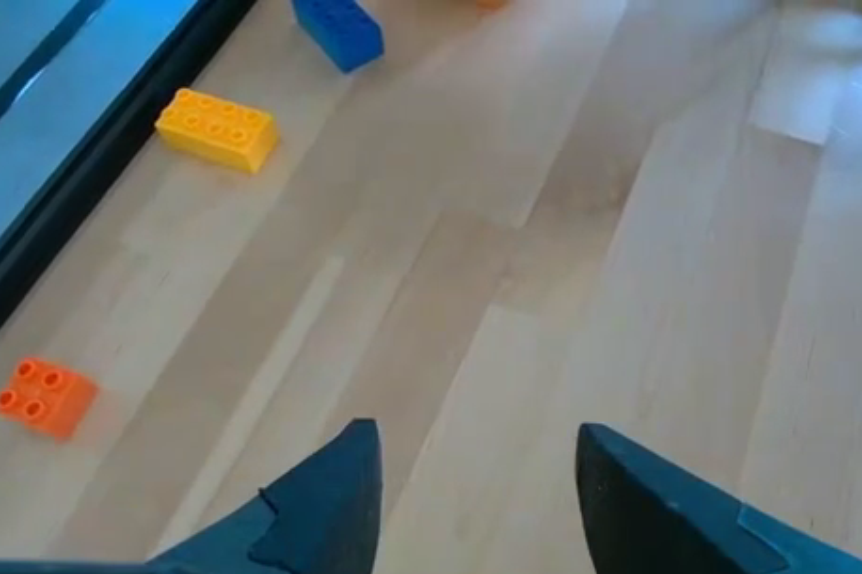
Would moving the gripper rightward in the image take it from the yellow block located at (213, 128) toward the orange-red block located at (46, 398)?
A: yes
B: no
B
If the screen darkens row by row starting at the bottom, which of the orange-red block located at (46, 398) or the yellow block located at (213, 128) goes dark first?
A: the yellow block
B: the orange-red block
B
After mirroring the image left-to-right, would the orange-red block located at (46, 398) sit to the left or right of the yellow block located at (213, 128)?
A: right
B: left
A
